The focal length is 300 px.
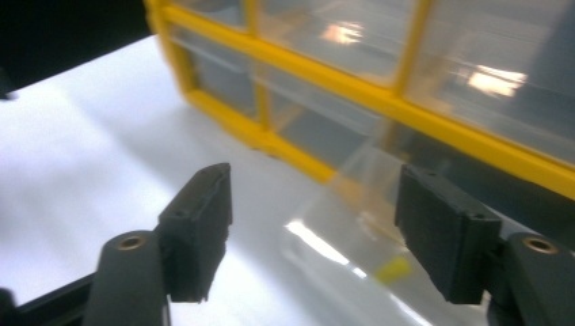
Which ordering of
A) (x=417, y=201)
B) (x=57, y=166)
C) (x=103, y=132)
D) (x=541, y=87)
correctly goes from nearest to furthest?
(x=417, y=201), (x=541, y=87), (x=57, y=166), (x=103, y=132)

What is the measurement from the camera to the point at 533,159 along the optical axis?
5.47 inches

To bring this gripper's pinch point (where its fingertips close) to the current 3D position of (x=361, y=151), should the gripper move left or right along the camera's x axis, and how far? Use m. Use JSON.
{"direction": "right", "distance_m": 0.034}

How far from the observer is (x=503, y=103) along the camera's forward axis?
0.456 feet

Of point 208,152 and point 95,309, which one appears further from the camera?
point 208,152

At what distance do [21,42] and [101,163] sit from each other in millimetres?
262

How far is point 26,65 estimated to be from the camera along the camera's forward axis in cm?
42.5

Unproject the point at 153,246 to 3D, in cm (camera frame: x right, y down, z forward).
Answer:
(-2.8, 1.8, 6.3)

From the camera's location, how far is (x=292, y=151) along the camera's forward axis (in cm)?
28.2

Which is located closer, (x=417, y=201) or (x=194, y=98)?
(x=417, y=201)

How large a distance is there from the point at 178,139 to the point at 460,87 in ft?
0.920

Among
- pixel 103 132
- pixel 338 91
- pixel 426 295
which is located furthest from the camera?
pixel 103 132

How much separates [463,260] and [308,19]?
173 millimetres

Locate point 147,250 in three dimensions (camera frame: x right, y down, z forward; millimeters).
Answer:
(-29, 18, 62)

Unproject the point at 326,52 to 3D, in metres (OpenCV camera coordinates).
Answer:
(0.026, -0.074, 0.197)

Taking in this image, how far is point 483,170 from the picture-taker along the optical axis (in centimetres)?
16.5

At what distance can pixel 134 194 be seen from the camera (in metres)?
0.284

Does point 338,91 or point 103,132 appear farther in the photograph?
point 103,132

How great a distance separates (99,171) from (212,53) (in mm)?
172

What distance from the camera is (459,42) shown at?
0.140 m

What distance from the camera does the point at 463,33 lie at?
136 mm

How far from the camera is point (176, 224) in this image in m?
0.068

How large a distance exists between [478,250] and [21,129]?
0.470 m

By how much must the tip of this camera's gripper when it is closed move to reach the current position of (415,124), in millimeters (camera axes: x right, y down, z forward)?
(65, -29, 57)

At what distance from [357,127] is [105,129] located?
30.5cm

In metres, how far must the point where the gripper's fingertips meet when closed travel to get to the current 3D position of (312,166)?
0.158

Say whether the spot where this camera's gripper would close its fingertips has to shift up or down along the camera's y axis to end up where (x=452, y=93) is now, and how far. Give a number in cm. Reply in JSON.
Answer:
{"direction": "up", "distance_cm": 4.3}
